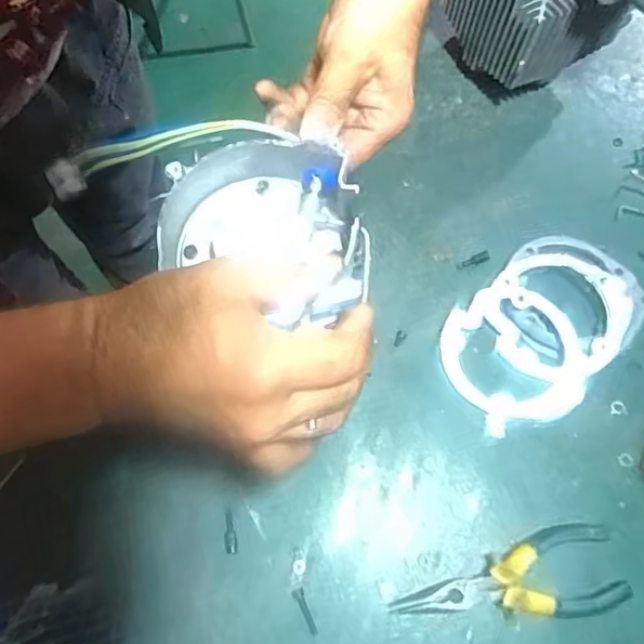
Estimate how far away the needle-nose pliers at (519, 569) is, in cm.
42.7
